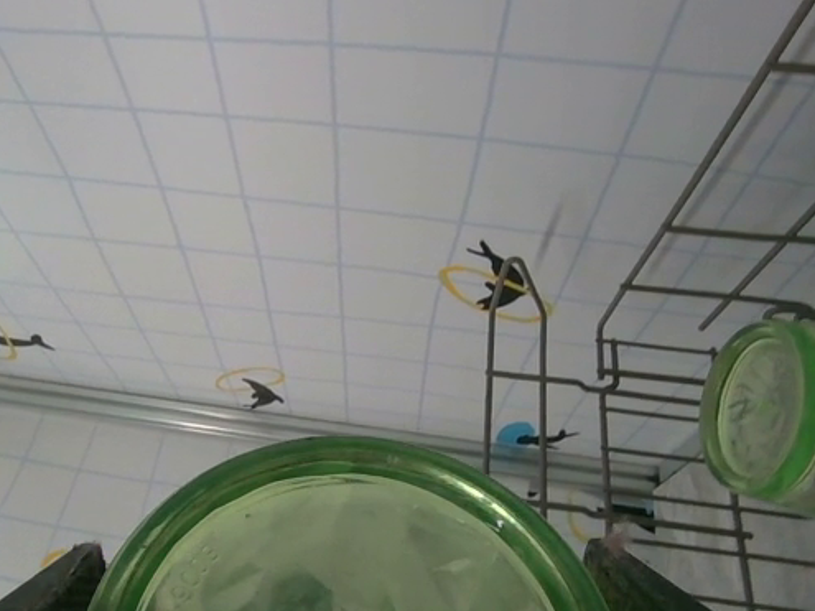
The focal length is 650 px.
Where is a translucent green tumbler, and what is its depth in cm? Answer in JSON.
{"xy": [348, 598], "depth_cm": 8.5}
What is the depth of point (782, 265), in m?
0.450
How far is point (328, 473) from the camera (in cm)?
9.1
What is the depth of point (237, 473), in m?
0.090
